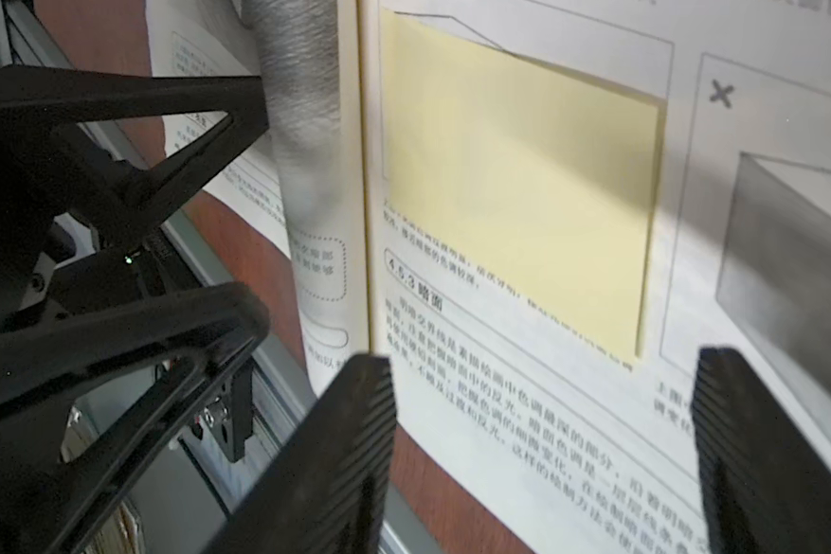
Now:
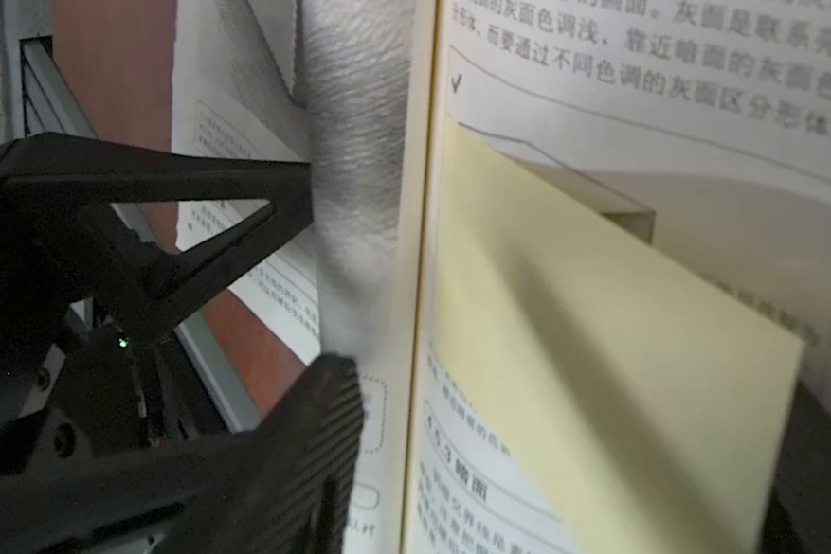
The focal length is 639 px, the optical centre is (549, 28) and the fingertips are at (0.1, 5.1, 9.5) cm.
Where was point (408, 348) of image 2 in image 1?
[360, 209]
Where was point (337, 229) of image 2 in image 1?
[288, 117]
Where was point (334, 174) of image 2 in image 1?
[280, 71]
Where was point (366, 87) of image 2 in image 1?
out of view
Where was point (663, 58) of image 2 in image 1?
out of view
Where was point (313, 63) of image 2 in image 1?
out of view
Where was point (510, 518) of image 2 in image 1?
[457, 323]
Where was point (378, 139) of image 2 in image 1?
[315, 36]
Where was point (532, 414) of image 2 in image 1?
[477, 231]
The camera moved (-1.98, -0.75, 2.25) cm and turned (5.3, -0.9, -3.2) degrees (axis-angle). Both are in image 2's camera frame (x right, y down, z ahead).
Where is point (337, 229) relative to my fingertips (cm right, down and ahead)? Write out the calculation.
Match in image 1: (288, 117)
Lens distortion: small, but non-square pixels can throw off triangulation
Depth ≈ 14.6 cm
Right of the camera ≈ -4.8 cm
Down from the camera ≈ 4.3 cm
Offset = (right, down, depth) - fingertips = (-4.8, 4.3, 14.6) - (0.1, 5.1, 9.5) = (-4.9, -0.8, 5.1) cm
If I closed now, would that point be between the fingertips? no
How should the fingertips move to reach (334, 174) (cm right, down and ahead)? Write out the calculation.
Match in image 1: (280, 71)
Lens distortion: small, but non-square pixels can throw off triangulation
Depth ≈ 14.4 cm
Right of the camera ≈ -4.9 cm
Down from the camera ≈ 3.1 cm
Offset = (right, down, depth) - fingertips = (-4.9, 3.1, 14.4) - (0.1, 5.1, 9.5) = (-5.0, -2.0, 4.9) cm
If I closed now, would that point be between the fingertips? no
